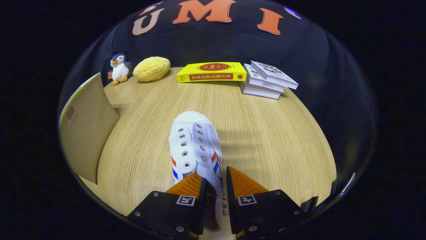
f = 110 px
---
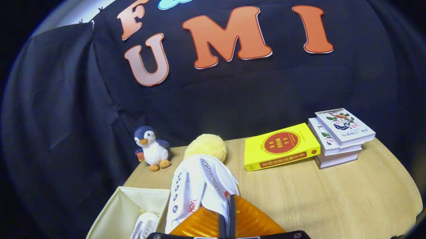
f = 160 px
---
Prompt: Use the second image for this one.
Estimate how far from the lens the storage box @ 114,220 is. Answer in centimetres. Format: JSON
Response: {"estimate_cm": 25.6}

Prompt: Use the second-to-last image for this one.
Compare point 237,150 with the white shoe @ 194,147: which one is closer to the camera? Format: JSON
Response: {"estimate": "white shoe @ 194,147"}

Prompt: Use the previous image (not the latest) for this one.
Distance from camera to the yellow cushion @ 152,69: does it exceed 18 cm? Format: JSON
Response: {"estimate": true}

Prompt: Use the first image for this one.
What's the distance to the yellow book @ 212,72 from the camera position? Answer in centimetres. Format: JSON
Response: {"estimate_cm": 33.5}

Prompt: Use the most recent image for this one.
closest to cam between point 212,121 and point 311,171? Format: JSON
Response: {"estimate": "point 311,171"}

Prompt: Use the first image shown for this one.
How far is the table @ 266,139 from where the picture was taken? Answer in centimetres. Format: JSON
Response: {"estimate_cm": 22.4}

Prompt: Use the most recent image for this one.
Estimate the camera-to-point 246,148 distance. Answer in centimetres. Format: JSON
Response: {"estimate_cm": 55.5}

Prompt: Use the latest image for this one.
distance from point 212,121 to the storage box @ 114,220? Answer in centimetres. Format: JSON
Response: {"estimate_cm": 66.5}

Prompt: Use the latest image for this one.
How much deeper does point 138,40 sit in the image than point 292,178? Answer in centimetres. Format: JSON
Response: {"estimate_cm": 30.9}

